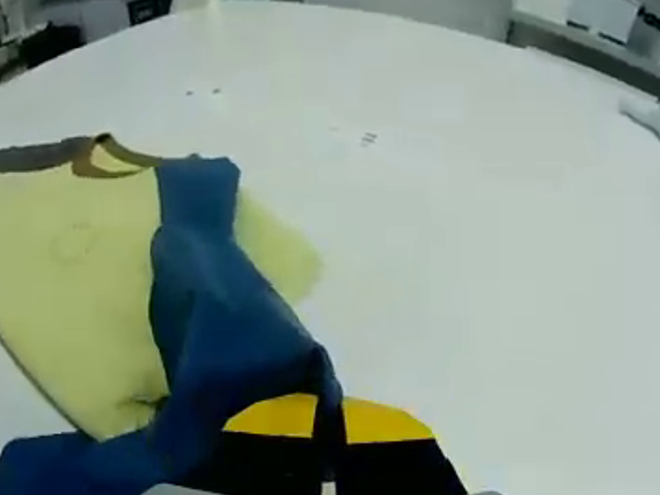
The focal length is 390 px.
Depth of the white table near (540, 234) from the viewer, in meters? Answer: 0.266 meters.
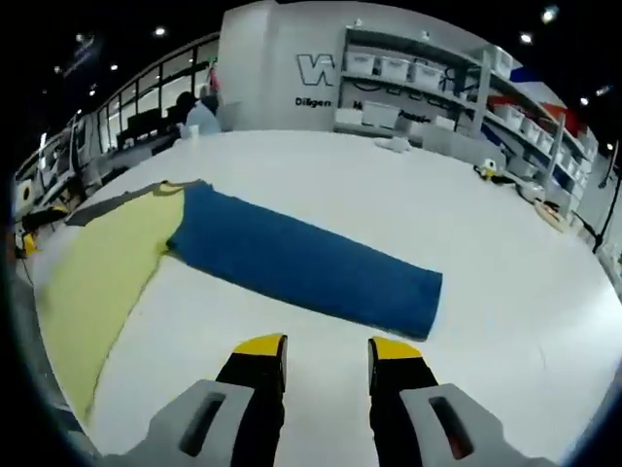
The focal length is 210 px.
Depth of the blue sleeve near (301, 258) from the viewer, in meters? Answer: 0.207 meters.
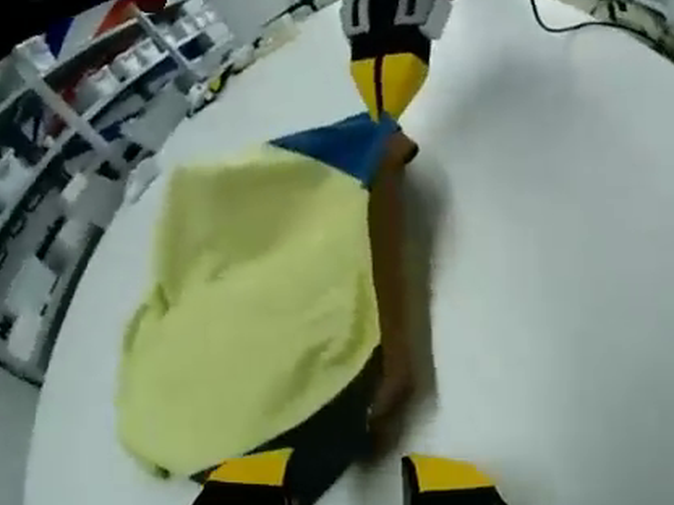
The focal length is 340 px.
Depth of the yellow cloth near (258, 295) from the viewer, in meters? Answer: 0.204 meters.
